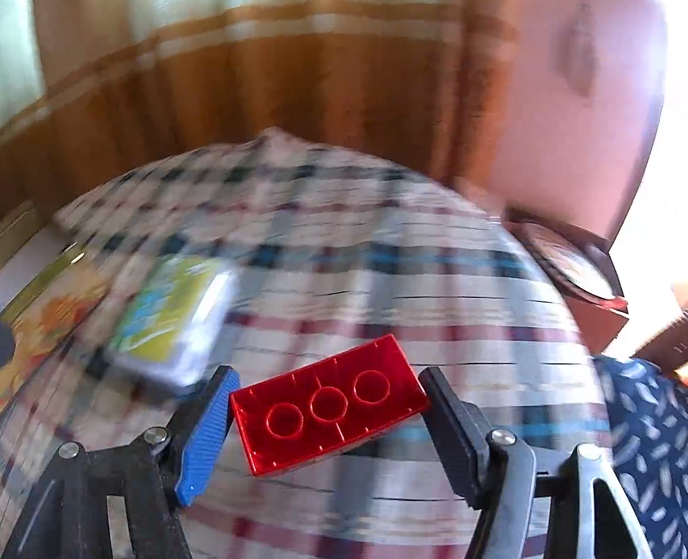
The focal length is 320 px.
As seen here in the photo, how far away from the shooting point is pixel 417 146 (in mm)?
525

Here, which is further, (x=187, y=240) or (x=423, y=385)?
(x=187, y=240)

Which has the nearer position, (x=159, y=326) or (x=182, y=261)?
(x=159, y=326)

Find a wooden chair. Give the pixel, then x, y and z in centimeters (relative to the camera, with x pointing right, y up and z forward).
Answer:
(569, 267), at (44.2, 2.6, 51.7)

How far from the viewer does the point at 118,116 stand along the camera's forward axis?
527 mm

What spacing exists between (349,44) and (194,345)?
51.7 centimetres

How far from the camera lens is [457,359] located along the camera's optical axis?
5.87 inches

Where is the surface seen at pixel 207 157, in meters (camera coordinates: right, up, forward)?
(-0.155, 0.141, 0.326)

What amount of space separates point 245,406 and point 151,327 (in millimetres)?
80

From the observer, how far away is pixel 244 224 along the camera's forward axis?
9.41 inches

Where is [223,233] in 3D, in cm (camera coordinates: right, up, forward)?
(-9.3, 3.6, 23.4)

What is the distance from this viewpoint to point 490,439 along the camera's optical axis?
0.232 feet

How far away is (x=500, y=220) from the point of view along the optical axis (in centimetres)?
53.8

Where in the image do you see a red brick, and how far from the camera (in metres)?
(328, 405), 0.101 metres

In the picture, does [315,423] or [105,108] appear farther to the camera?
[105,108]

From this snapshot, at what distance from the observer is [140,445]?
63 millimetres

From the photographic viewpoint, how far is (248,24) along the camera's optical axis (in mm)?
394

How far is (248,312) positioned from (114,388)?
9.5 cm

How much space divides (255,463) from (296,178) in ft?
0.787
